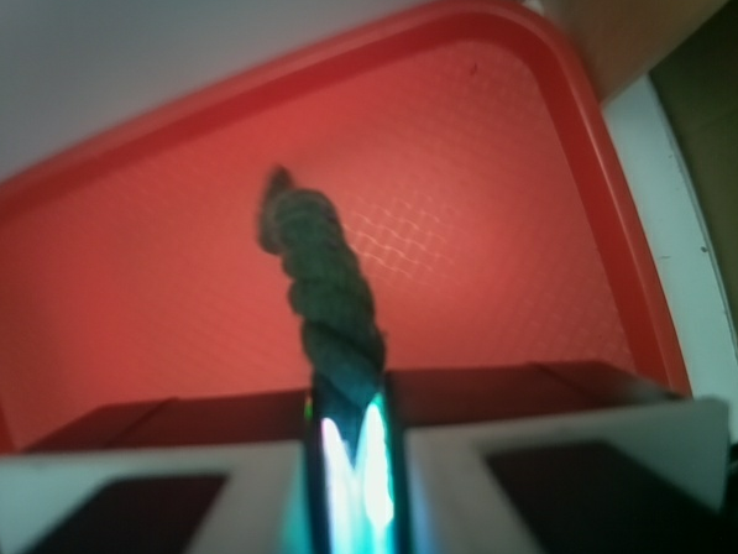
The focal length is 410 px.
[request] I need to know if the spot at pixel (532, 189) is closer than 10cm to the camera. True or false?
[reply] False
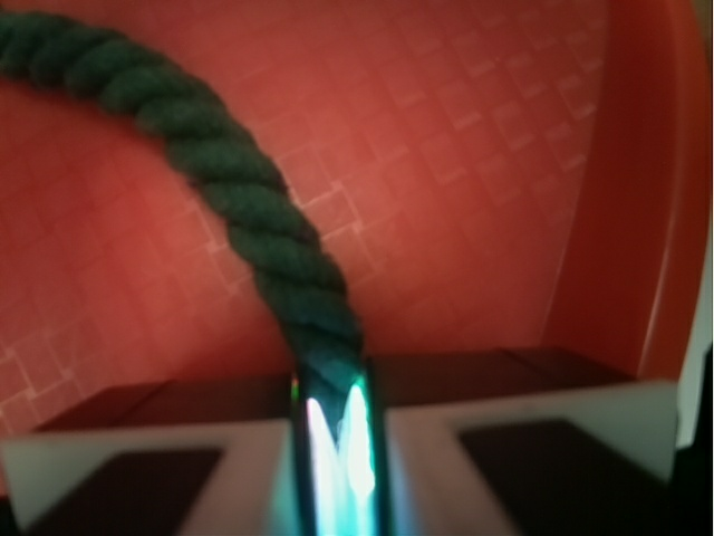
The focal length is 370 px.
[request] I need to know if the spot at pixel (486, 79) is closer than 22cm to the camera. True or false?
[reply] True
